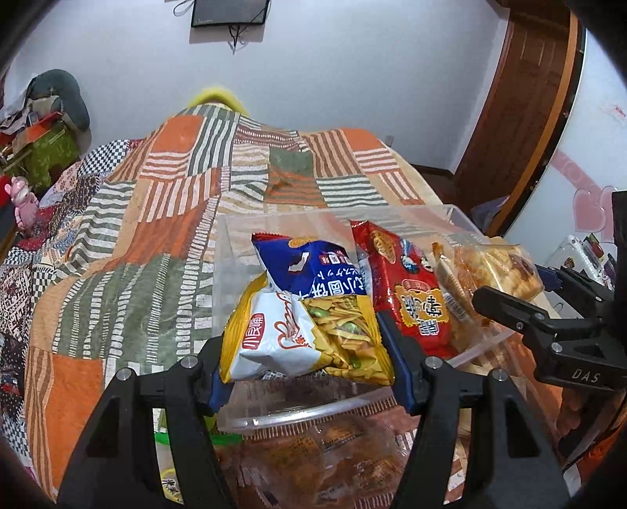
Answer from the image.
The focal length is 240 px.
range to point (492, 119) = 1391 millimetres
z offset point (365, 277) from point (416, 383) = 92 millimetres
camera-to-point (424, 109) distance = 1496 millimetres
straight-line distance point (365, 277) to point (416, 383) = 96 millimetres
